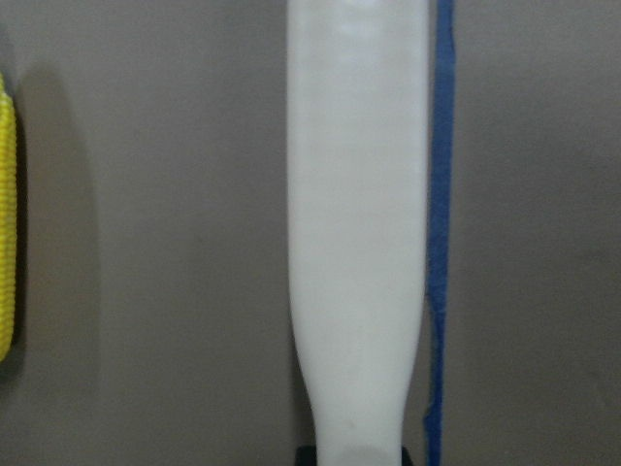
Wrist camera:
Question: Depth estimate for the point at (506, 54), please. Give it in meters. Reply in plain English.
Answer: In this image, the depth of the point at (506, 54) is roughly 0.220 meters.

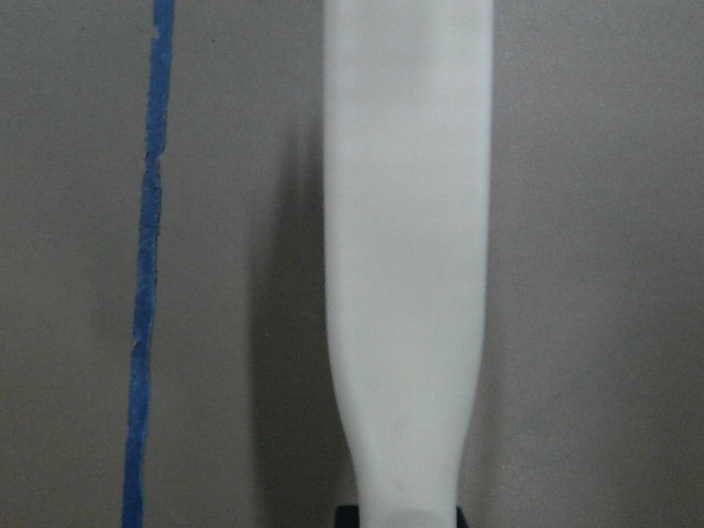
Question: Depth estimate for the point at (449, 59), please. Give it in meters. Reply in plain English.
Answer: In this image, the depth of the point at (449, 59) is roughly 0.123 meters.

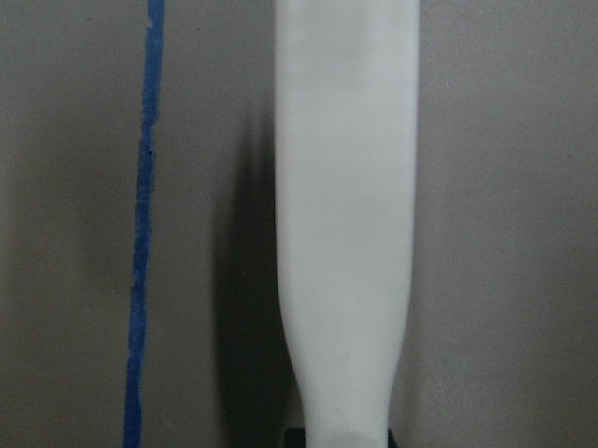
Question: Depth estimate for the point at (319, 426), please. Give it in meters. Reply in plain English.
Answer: In this image, the depth of the point at (319, 426) is roughly 0.120 meters.

